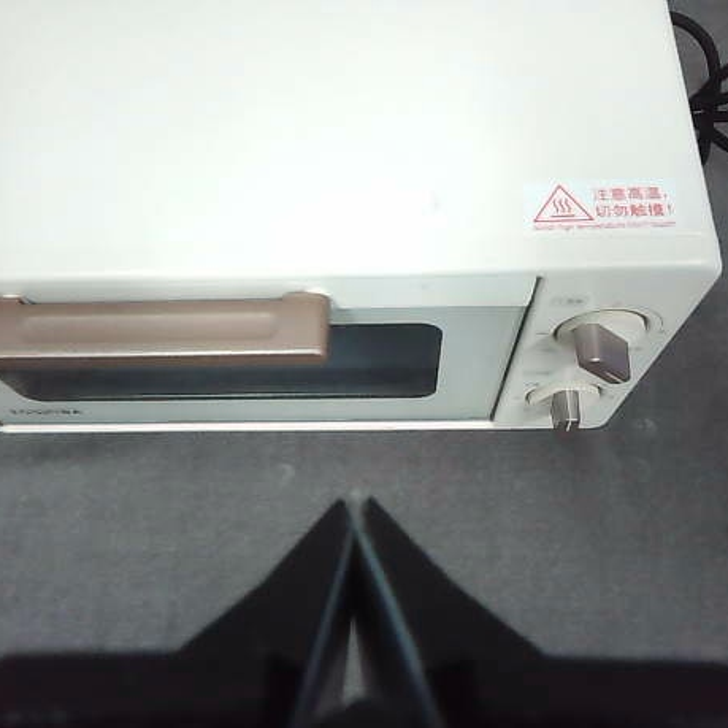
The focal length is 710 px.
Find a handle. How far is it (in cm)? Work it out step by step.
Location: (248, 332)
Endpoints: (150, 302), (151, 366)
Span in pixels = sqrt((151 - 150)**2 + (366 - 302)**2) = 64 px
Real span ~ 2.4 cm
Depth = focal length * real span / span in pixels = 710 * 2.4 / 64 = 26.6 cm
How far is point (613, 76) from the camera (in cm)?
28.2
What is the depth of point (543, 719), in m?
0.05
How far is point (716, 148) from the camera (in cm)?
52.8
